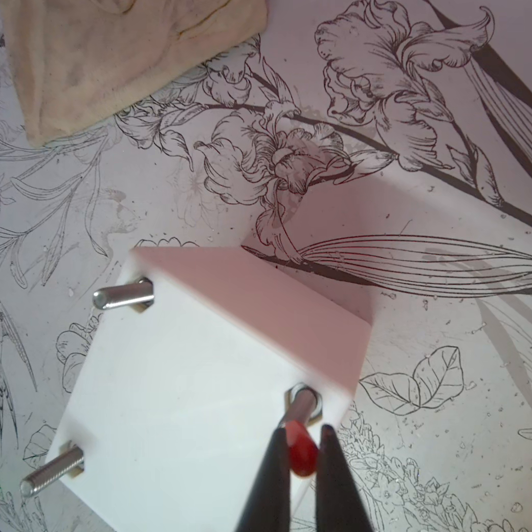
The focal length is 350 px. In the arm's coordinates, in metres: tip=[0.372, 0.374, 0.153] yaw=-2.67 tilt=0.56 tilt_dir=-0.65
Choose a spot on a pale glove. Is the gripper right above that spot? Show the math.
Pale glove: pixel (114, 19)
Where the gripper would land: (325, 406)
Offset right in the image ~ -0.189 m
Offset up in the image ~ 0.226 m
Image right, in the arm's axes = (cos(yaw), sin(yaw)) = (cos(-2.67), sin(-2.67)) = (-0.891, -0.454)
Image up, in the arm's axes = (-sin(yaw), cos(yaw)) = (0.454, -0.891)
Move = offset right * image right + offset up * image up = -0.189 * (-0.891, -0.454) + 0.226 * (0.454, -0.891) = (0.271, -0.116) m
Target = tip + move = (0.372, 0.374) + (0.271, -0.116) = (0.643, 0.258) m
Distance to move = sqrt(0.271**2 + (-0.116)**2) = 0.295 m
Lined up (within 0.02 m)? 0.295 >= 0.02, so no
